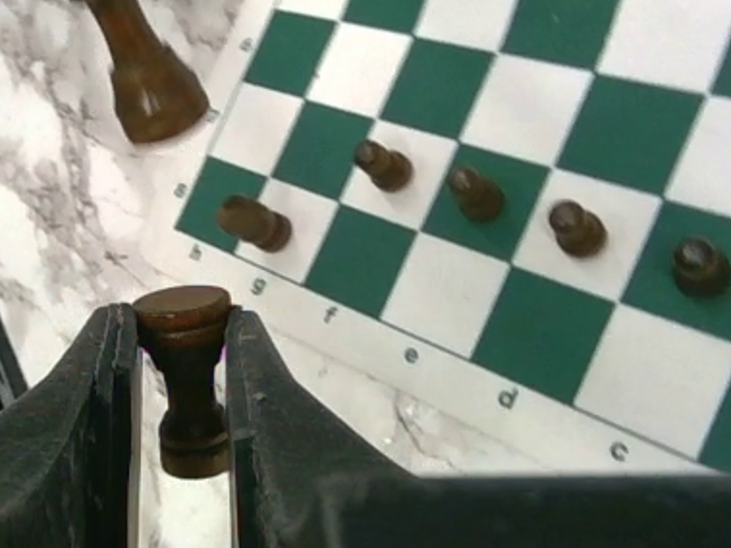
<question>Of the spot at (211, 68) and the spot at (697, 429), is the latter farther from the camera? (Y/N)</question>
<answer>N</answer>
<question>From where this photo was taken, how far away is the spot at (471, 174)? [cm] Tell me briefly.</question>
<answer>29.6 cm from the camera.</answer>
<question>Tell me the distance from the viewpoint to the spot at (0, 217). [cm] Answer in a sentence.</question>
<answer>I'd estimate 43.0 cm.</answer>
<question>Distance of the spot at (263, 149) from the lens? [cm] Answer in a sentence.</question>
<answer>The camera is 36.3 cm from the spot at (263, 149).</answer>
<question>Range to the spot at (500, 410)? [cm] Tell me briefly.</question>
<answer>29.8 cm from the camera.</answer>
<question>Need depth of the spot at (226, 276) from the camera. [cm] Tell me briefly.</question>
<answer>Estimated at 35.6 cm.</answer>
